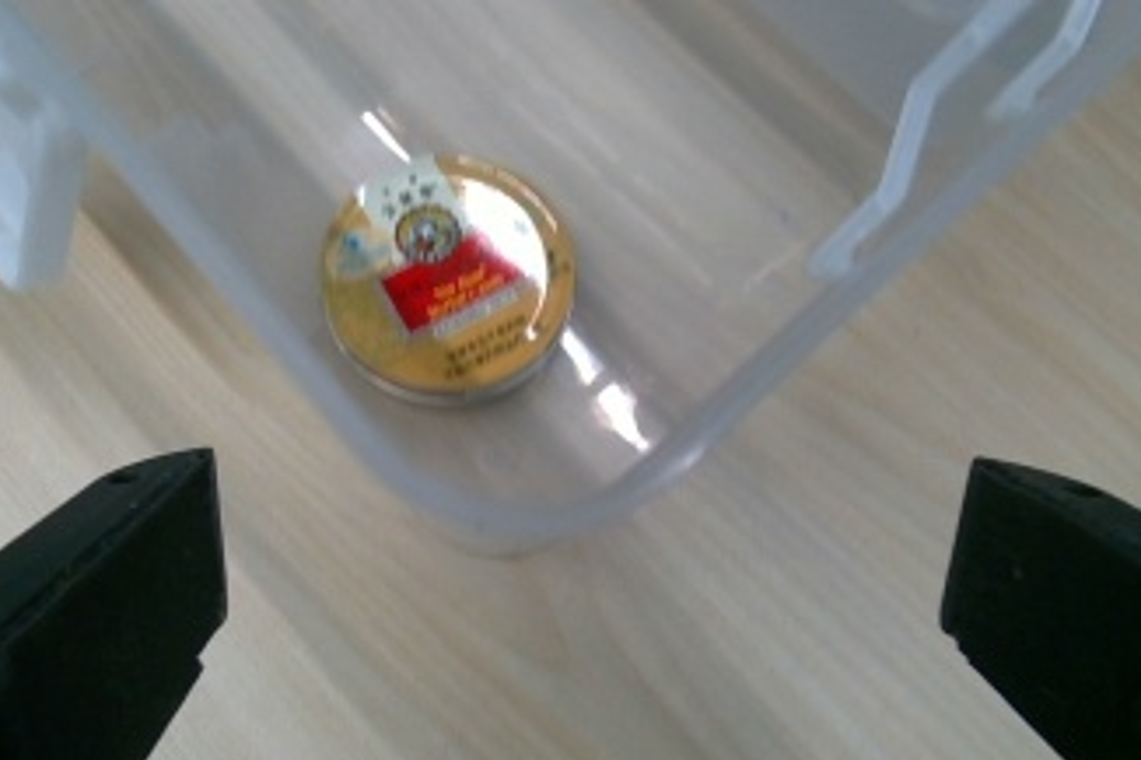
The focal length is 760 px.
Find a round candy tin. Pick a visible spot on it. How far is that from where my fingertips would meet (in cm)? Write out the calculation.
Where the fingertips would meet: at (565, 478), depth ≈ 11.2 cm
Round candy tin: at (449, 253), depth ≈ 21.5 cm
Ahead = object depth - fingertip depth = 21.5 - 11.2 = 10.3 cm
Right of the fingertips ≈ -2.4 cm
Down from the fingertips ≈ -5.6 cm
Distance = sqrt(ahead^2 + right^2 + down^2) = sqrt(10.3^2 + (-2.4)^2 + (-5.6)^2) = 12.0 cm
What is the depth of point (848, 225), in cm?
24.5
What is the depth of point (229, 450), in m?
0.215
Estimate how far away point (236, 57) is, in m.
0.250
